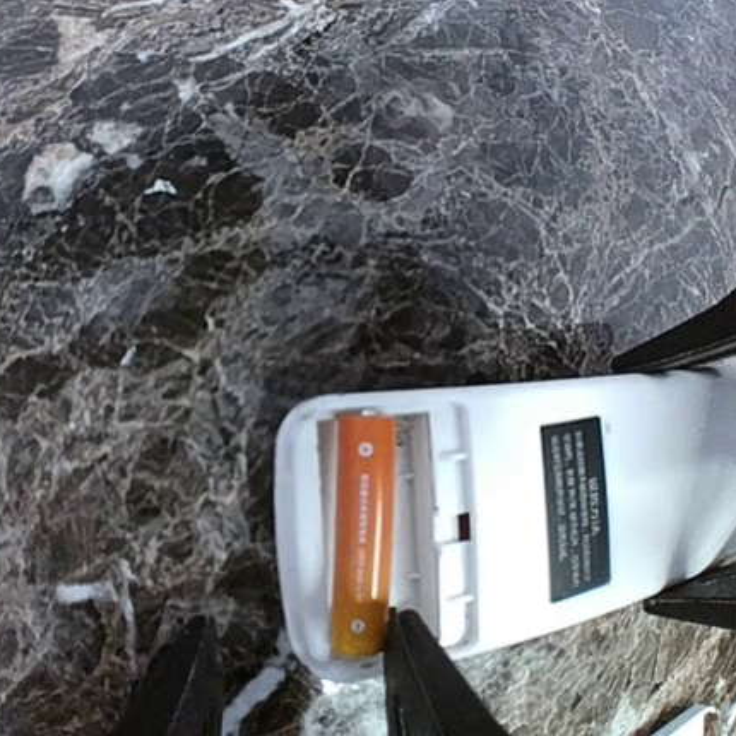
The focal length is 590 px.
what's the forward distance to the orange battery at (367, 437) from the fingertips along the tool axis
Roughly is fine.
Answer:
2 centimeters
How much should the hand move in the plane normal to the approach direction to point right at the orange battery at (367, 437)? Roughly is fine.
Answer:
right by 1 centimeter, then up by 3 centimeters
